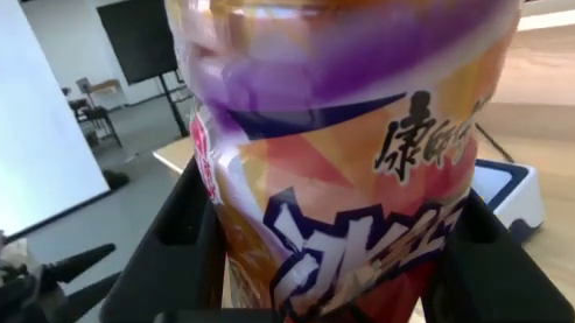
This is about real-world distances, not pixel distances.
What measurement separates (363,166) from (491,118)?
0.723 m

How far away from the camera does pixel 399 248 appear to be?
0.252ft

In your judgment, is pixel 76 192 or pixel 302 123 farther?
pixel 76 192

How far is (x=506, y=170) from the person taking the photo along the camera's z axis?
40.0 centimetres

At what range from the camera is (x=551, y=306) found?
0.070 metres

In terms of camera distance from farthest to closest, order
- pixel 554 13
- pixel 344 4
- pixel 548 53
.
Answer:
pixel 548 53 → pixel 554 13 → pixel 344 4

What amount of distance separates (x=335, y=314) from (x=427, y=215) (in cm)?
3.0

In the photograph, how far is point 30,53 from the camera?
3032 millimetres

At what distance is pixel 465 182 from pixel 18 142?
3742 mm

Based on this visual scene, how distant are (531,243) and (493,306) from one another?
39.0 cm

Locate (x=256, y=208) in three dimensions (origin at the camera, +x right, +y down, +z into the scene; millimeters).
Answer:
(-6, 9, 73)

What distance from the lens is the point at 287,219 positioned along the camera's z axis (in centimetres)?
7.2

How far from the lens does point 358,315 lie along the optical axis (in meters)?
0.086

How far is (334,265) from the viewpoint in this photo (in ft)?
0.249

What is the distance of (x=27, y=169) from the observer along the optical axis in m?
3.137

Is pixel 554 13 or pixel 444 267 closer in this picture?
pixel 444 267

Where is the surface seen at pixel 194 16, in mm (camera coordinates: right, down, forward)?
(-15, -23, 60)

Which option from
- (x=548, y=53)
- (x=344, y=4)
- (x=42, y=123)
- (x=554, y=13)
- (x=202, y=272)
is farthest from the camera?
(x=42, y=123)

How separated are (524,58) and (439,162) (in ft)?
2.442

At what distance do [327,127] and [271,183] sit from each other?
0.049ft

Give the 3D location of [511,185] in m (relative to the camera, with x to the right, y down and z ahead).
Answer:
(0.219, 0.024, 0.377)

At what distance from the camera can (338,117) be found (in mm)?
61

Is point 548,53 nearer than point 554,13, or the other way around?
point 554,13
